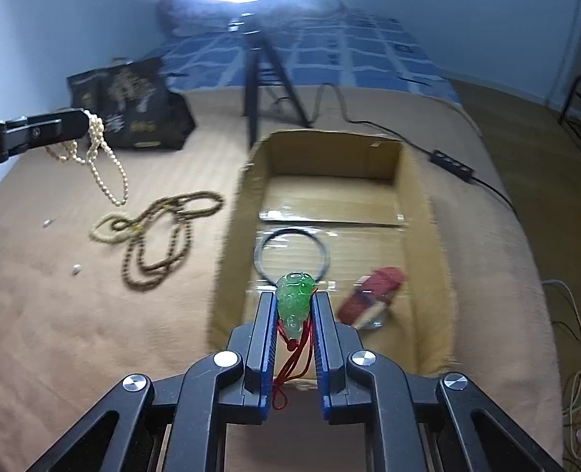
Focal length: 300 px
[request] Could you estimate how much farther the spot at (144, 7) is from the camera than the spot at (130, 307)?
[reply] approximately 0.504 m
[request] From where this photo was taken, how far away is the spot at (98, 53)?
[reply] approximately 0.652 m
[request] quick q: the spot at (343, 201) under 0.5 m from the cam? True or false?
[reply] true
